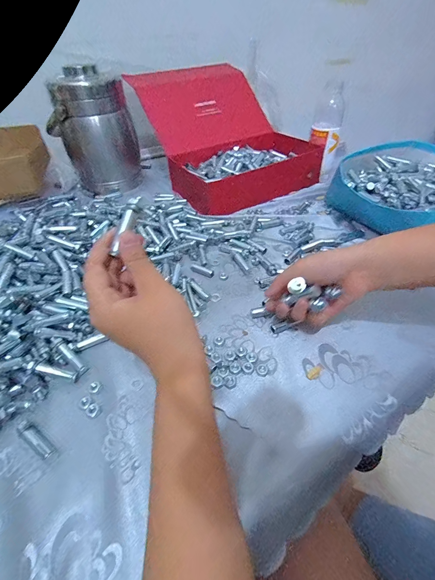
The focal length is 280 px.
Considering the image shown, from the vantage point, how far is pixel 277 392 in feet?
0.97

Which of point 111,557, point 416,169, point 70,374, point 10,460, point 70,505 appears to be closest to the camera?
point 111,557

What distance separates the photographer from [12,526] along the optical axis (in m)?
0.23

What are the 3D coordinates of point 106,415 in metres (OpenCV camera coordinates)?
(-0.112, 0.128, 0.286)

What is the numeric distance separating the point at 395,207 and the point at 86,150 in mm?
615

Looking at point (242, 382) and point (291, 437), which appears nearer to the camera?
point (291, 437)

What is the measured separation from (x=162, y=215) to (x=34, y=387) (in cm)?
35.6

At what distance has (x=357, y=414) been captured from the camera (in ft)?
0.92

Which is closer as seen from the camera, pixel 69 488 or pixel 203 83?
pixel 69 488

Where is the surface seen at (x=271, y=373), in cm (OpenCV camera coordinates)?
(6.0, 9.3, 31.3)

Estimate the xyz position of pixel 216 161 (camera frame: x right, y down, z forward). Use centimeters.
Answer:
(-0.3, -29.1, 63.8)

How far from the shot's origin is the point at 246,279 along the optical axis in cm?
42.9

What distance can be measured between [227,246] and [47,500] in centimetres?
38.8

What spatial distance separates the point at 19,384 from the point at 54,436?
0.08 m

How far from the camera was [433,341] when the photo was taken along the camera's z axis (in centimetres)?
34.0

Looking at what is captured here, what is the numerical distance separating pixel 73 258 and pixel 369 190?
480mm

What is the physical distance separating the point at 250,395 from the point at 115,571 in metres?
0.17

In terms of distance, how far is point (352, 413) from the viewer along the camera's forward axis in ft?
0.92

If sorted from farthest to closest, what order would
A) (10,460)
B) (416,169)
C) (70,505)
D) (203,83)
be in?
(203,83) → (416,169) → (10,460) → (70,505)

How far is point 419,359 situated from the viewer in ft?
1.06

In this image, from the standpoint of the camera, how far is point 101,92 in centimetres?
55.8

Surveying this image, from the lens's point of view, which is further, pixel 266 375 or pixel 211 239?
pixel 211 239

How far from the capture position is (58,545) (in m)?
0.21
